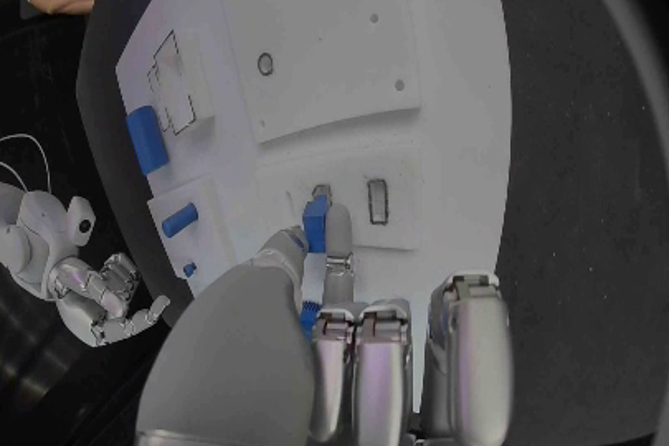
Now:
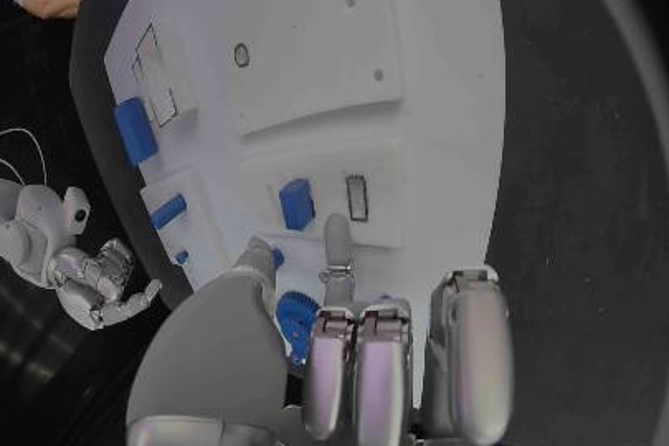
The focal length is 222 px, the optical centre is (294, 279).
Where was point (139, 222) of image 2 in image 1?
[143, 237]
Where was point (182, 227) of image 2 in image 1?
[192, 237]
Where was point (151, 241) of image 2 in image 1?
[155, 257]
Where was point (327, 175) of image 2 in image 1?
[349, 180]
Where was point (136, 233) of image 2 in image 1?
[138, 250]
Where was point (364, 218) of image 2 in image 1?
[384, 221]
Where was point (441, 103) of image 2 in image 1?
[455, 111]
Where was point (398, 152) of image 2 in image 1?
[417, 157]
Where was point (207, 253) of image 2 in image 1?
[216, 264]
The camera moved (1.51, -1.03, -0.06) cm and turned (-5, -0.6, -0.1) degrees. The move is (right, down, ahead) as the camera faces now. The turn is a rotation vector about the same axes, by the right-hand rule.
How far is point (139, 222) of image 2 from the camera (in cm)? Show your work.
In image 1: (143, 237)
Lens distortion: too large to triangulate
Depth by eye: about 38.3 cm
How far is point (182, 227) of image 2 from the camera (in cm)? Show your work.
In image 1: (192, 237)
Lens distortion: too large to triangulate
Depth by eye: about 24.4 cm
